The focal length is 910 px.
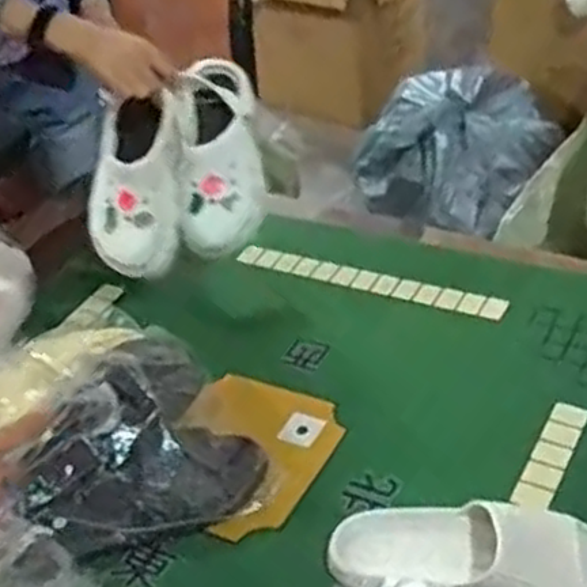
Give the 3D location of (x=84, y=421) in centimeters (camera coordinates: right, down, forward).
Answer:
(-20.8, 12.9, 91.0)

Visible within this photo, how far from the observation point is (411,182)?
2.16 m

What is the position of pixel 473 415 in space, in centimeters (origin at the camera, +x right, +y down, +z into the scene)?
(20.1, 13.5, 99.7)

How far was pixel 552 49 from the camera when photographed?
2.20 metres

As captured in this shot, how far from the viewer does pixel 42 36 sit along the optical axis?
112.0 cm

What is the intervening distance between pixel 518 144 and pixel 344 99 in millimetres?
588

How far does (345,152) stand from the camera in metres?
2.52

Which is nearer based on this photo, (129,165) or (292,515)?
(292,515)

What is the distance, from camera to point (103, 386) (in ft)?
3.02

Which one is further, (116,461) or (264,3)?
(264,3)

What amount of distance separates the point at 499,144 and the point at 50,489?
4.605 ft

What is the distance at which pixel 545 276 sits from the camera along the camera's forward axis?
1108 mm

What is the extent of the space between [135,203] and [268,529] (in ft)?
1.48

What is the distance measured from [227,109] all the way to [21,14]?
0.887ft

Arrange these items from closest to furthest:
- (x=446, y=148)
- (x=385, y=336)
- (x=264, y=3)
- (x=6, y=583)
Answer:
(x=6, y=583)
(x=385, y=336)
(x=446, y=148)
(x=264, y=3)

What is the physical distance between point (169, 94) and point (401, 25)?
1.41m

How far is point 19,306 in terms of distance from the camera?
1.23 meters

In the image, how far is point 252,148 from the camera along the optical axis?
3.783ft

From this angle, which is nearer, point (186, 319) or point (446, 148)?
point (186, 319)

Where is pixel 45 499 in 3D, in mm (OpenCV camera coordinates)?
(-245, 204, 896)

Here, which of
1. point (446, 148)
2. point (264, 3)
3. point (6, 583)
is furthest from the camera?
point (264, 3)

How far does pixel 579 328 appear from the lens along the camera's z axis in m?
1.03

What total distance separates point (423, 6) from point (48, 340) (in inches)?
73.03
